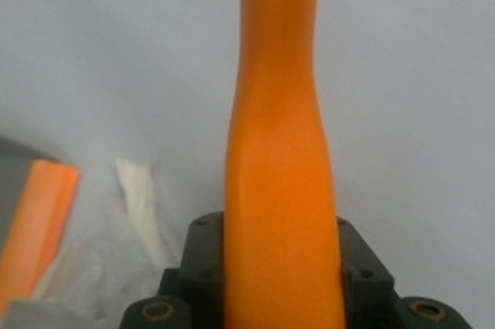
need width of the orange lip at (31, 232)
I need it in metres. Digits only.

0.020

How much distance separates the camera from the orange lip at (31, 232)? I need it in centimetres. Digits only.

15.6

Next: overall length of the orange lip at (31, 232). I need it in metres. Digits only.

0.053

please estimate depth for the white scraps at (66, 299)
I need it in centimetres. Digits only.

14.4

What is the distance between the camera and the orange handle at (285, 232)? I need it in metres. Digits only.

0.081

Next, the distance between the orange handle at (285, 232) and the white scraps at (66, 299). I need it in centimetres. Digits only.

9.6

